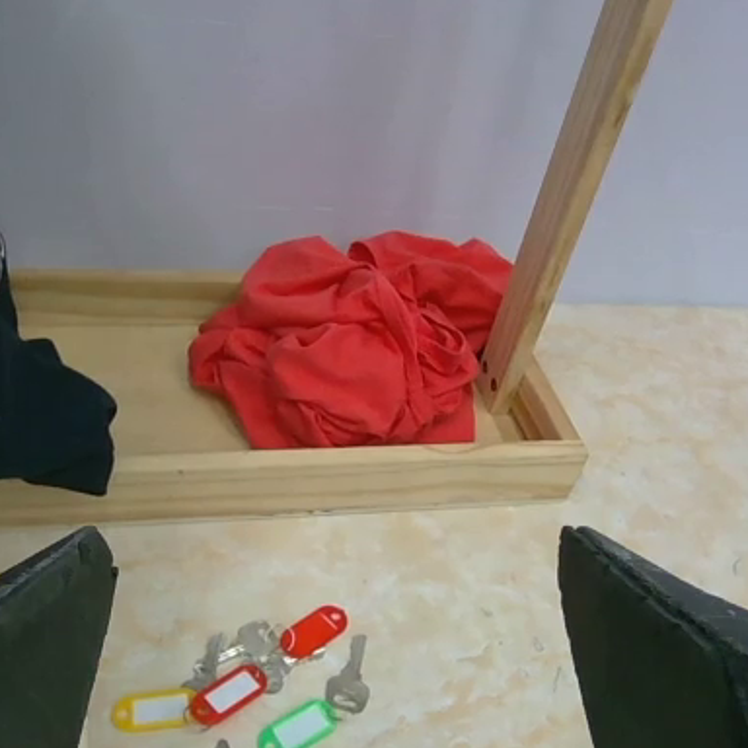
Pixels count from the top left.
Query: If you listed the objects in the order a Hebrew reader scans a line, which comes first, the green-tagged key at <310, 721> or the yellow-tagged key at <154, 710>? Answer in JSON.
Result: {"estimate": "the green-tagged key"}
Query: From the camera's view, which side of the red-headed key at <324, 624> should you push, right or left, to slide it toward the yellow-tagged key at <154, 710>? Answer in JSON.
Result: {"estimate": "right"}
